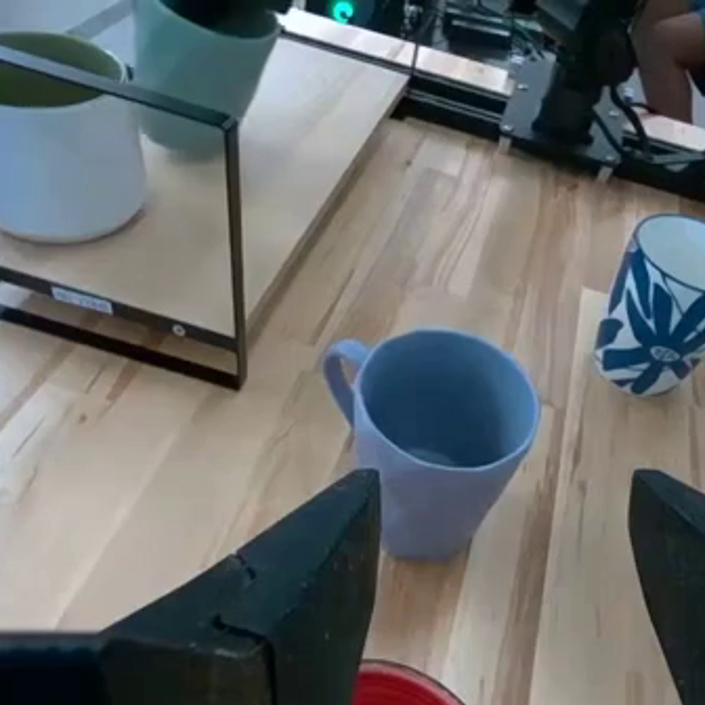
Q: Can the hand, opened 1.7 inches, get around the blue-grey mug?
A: no
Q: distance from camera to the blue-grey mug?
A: 15.5 inches
